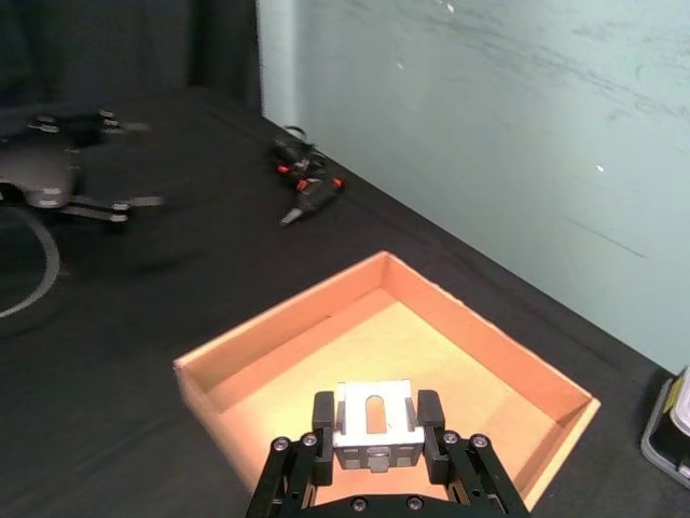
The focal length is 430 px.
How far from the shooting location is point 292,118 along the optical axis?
3.629 feet

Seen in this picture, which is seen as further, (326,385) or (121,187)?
(121,187)

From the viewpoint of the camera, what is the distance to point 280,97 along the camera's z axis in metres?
1.057

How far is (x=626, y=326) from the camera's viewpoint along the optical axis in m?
0.647

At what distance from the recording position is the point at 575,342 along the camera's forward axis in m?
0.380

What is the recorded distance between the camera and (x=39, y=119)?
0.304 metres

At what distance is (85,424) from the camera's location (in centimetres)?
27.0

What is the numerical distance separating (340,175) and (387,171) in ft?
1.343

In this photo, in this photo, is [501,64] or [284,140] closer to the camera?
[284,140]

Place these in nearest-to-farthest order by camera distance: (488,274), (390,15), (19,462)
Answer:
(19,462), (488,274), (390,15)

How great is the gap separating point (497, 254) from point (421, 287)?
1.531ft

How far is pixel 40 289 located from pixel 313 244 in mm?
238

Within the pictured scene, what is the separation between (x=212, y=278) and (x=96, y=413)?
0.477 ft

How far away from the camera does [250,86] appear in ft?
3.060

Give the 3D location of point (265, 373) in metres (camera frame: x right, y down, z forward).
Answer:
(-0.058, 0.085, 0.315)

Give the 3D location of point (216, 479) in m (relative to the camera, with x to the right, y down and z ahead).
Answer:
(-0.077, 0.133, 0.254)

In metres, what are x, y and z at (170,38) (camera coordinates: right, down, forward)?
(-0.308, -0.394, 0.749)

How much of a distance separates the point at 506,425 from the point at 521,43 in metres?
0.552

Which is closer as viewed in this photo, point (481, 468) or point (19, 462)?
point (481, 468)

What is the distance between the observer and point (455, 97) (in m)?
0.726

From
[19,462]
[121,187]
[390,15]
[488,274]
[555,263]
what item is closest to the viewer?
[19,462]

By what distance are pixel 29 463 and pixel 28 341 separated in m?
0.099

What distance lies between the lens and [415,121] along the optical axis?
80.9 centimetres
